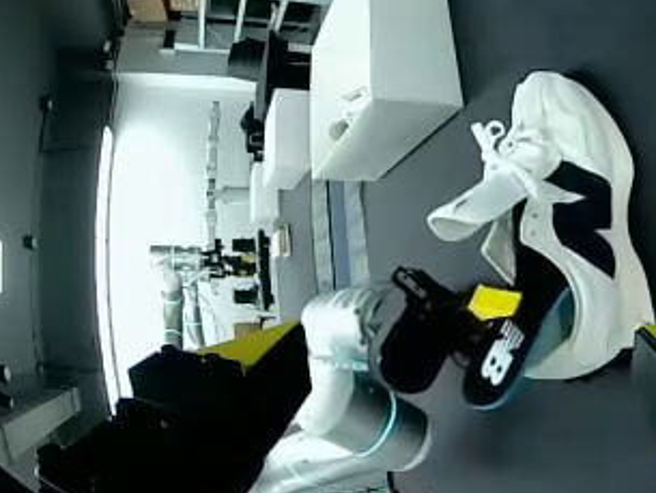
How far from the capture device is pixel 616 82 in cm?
32.5

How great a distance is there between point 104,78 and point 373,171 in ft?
16.535

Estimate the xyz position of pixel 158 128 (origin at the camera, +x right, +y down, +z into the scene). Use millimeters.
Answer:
(-2002, -1212, 4797)

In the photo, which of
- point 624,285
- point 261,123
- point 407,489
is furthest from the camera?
point 261,123

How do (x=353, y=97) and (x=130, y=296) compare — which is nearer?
(x=353, y=97)

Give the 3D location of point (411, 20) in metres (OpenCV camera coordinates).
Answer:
(0.109, -0.327, 0.590)

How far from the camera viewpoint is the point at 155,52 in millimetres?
4789

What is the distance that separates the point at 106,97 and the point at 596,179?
17.896 ft

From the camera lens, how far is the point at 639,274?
0.309 metres

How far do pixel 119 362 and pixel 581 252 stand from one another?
514.8 centimetres

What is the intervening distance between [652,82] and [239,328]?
178.32 inches

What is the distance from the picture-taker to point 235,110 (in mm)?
4822

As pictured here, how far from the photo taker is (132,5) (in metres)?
4.212

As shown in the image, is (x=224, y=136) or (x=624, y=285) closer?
(x=624, y=285)

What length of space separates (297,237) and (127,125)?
3.802 meters

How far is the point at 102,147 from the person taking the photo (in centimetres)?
461.4

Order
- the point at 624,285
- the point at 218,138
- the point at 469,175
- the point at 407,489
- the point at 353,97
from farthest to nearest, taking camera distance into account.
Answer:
the point at 218,138, the point at 407,489, the point at 353,97, the point at 469,175, the point at 624,285

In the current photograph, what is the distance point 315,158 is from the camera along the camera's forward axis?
0.911 metres

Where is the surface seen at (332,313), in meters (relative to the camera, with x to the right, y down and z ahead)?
(0.003, 0.081, 0.554)

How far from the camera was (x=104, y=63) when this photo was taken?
463.9 centimetres

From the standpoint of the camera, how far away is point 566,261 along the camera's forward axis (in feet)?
1.012

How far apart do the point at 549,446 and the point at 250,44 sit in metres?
4.993

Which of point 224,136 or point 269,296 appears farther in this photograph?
point 224,136
